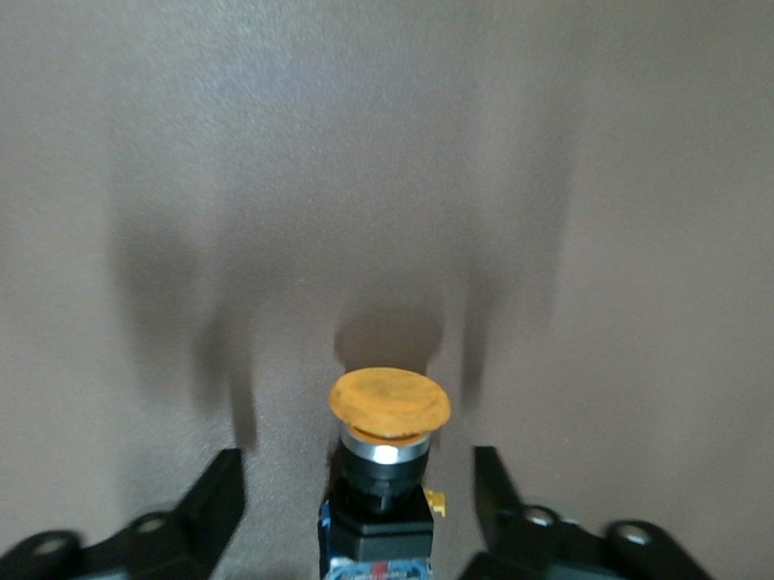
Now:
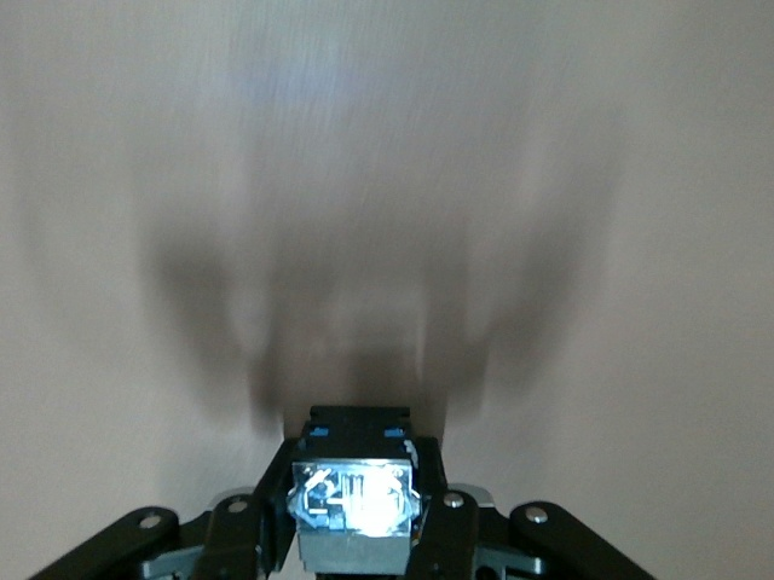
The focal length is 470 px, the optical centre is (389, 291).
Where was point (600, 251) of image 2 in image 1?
[461, 445]
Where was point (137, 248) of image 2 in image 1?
[54, 464]
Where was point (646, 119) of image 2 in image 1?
[493, 346]
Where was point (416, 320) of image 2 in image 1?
[308, 508]
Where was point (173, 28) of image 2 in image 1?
[93, 290]
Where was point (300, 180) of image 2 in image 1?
[206, 404]
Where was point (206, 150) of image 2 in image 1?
[121, 383]
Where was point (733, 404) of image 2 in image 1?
hidden
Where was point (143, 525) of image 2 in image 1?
on the gripper
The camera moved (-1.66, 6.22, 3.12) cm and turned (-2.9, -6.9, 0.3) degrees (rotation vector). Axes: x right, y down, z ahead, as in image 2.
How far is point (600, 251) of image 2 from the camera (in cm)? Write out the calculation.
Match in image 1: (461, 445)
Lens distortion: small
Without the rotation = (461, 445) rotated by (2.9, 6.9, -0.3) degrees = (519, 422)
Disparity in y = 422 − 251 = 171 px
Pixels from centre = 422 − 291 = 131 px
Depth = (focal length × move down − pixels from centre × move ahead) / disparity = (470 × 6.22 − 131 × 3.12) / 171 = (2923.4 − 408.72) / 171 = 2514.68 / 171 = 14.7 cm
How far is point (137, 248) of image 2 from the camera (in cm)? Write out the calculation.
Match in image 1: (54, 464)
Lens distortion: small
Without the rotation = (54, 464) rotated by (2.9, 6.9, -0.3) degrees = (138, 428)
Disparity in y = 428 − 248 = 180 px
Pixels from centre = 428 − 291 = 137 px
Depth = (focal length × move down − pixels from centre × move ahead) / disparity = (470 × 6.22 − 137 × 3.12) / 180 = (2923.4 − 427.44) / 180 = 2495.96 / 180 = 13.9 cm
